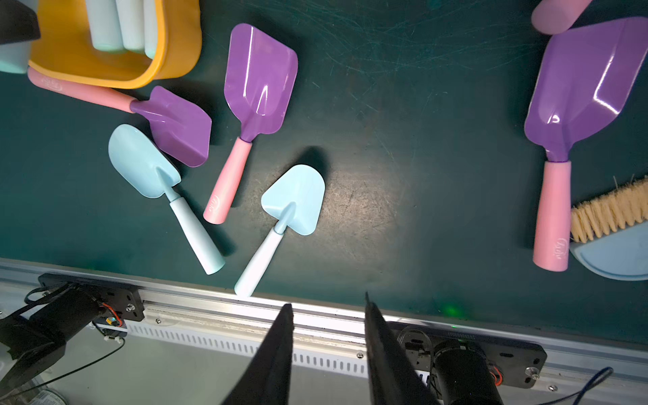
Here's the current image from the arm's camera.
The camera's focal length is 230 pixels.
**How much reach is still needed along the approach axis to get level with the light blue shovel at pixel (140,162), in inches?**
8.0 in along the approach axis.

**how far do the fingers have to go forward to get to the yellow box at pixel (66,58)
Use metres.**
About 0.179 m.

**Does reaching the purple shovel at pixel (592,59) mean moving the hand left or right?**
I'm going with right.

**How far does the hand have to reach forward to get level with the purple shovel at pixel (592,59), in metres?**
Roughly 0.141 m ahead of the tips.

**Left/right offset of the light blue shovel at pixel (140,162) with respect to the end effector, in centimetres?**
23.0 cm left, more or less.

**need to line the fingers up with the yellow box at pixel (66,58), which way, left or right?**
Left, no doubt.

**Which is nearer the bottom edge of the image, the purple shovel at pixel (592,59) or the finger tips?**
The finger tips are nearer the bottom of the image than the purple shovel at pixel (592,59).

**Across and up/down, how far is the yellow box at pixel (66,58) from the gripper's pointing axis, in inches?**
The gripper should go 9.7 in left and 3.8 in up.

